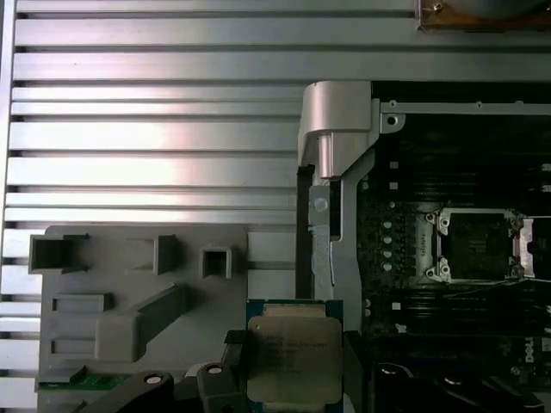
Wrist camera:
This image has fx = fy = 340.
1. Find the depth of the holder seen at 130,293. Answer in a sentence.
Seen from the camera, the holder seen at 130,293 lies at a depth of 35.8cm.
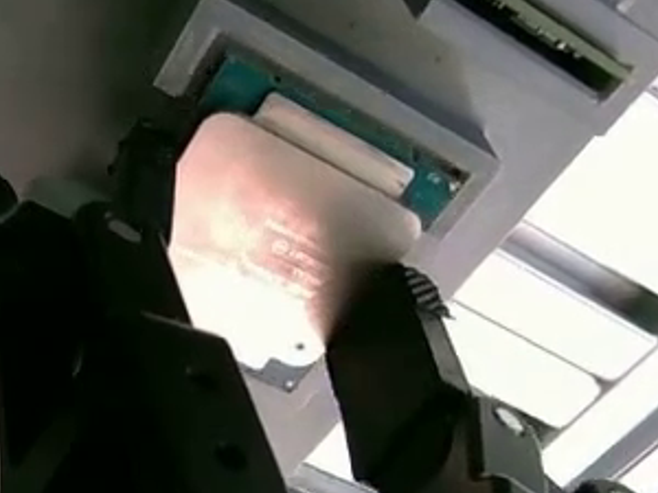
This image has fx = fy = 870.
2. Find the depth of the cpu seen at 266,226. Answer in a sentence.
Seen from the camera, the cpu seen at 266,226 lies at a depth of 14.6cm.
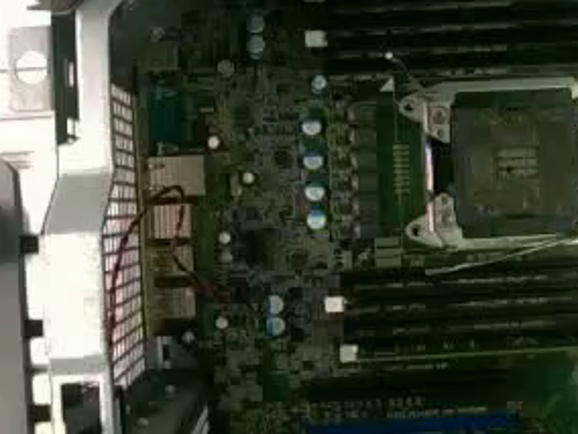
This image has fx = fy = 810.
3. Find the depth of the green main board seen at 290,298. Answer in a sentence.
Seen from the camera, the green main board seen at 290,298 lies at a depth of 36.3cm.
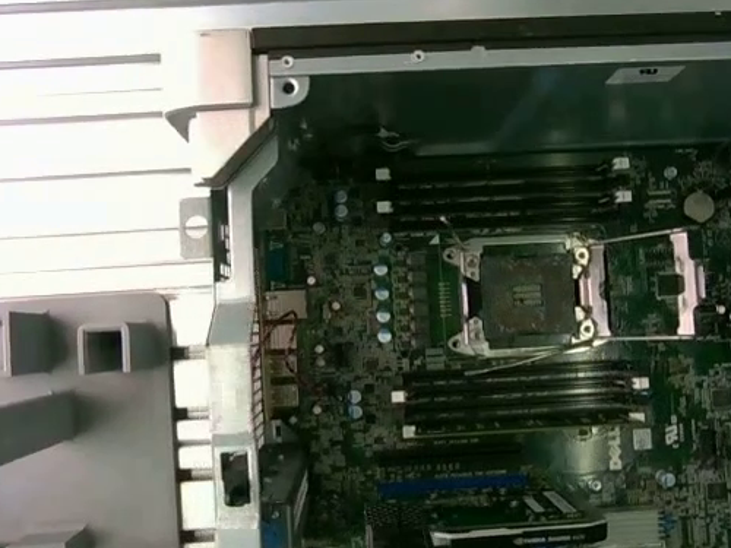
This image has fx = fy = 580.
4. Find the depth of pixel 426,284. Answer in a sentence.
Seen from the camera, pixel 426,284 lies at a depth of 36.5cm.
